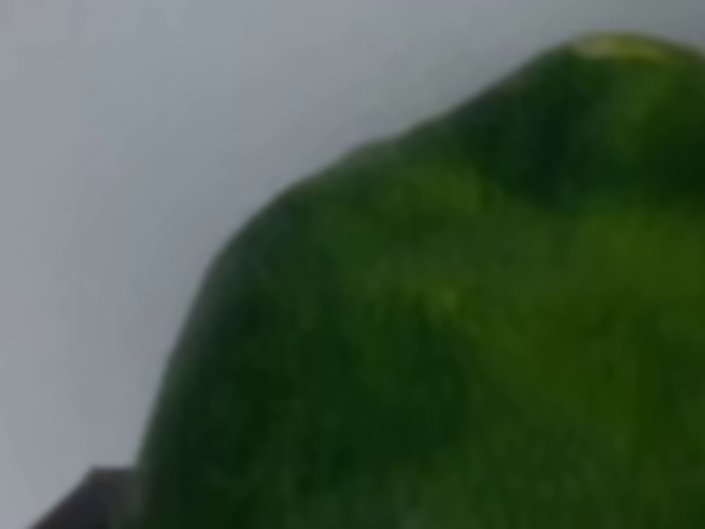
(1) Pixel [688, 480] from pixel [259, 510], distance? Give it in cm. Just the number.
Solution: 2.5
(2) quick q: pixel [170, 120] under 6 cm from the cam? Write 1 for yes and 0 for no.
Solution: 0
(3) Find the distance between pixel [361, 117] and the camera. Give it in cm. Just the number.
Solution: 13.3
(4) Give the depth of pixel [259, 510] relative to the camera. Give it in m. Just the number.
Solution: 0.092
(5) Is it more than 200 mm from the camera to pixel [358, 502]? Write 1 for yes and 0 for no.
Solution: 0
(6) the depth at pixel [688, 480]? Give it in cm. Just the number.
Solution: 8.5
